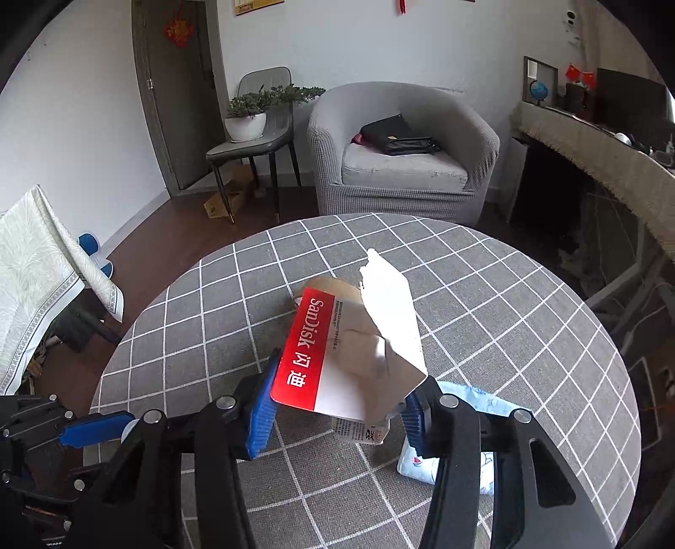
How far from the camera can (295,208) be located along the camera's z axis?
1.40 m

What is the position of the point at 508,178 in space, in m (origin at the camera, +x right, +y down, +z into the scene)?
(0.965, -0.596, 1.136)

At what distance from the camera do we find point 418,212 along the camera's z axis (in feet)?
3.10

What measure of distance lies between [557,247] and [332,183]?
1.27 metres

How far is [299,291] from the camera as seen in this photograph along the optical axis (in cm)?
21.5

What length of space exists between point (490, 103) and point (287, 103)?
112.6 centimetres

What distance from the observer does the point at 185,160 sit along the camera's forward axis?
75.24 inches

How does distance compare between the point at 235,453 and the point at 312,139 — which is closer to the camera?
the point at 235,453

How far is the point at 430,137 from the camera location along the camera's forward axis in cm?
95.3

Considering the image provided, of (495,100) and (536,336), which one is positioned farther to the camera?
(495,100)

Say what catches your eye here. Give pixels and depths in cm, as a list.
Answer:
- torn SanDisk package (350,351): 10.7 cm
- pale blue packet (487,401): 11.9 cm

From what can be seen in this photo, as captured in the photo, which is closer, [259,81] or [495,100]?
[495,100]

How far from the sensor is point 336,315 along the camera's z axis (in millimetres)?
121

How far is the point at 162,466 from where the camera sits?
0.05 m

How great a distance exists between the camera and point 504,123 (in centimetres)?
102.2

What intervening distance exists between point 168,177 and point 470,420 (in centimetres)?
252.3

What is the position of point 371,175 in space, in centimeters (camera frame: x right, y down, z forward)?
(12.4, -38.7, 86.0)

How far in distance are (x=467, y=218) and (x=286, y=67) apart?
125.8 cm
